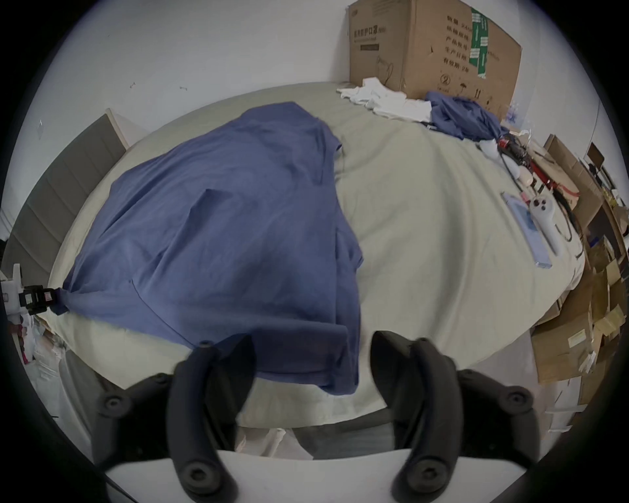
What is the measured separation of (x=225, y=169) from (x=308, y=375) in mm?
287

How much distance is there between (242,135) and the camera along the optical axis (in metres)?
0.30

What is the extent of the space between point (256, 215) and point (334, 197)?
95mm

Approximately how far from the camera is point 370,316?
0.14 m

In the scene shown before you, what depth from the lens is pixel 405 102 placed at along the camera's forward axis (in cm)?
34.5

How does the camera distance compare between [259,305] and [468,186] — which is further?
[468,186]

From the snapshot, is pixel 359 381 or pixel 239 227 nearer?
pixel 359 381

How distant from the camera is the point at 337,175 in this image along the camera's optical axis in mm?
229

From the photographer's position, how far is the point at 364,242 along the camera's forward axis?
0.17m

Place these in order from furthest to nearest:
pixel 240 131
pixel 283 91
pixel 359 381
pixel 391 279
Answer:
pixel 283 91 → pixel 240 131 → pixel 391 279 → pixel 359 381

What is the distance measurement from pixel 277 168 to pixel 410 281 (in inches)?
8.26

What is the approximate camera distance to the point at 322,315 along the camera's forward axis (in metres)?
0.16

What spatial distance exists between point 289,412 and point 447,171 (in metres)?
0.36

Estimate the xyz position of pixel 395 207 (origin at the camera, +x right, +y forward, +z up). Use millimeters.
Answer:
(91, 194, 51)

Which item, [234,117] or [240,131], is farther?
[234,117]

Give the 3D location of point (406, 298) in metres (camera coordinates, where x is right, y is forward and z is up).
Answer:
(0.077, 0.142, -0.039)

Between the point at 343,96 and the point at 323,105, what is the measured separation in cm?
13.6

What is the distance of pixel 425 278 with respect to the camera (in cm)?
14.8

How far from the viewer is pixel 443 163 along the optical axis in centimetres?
24.4

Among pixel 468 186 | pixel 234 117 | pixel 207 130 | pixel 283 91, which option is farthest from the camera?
pixel 283 91

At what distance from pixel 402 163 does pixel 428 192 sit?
0.07 metres

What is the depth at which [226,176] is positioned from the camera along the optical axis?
233 mm

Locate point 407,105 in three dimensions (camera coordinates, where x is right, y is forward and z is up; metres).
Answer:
(0.236, 0.340, 0.376)
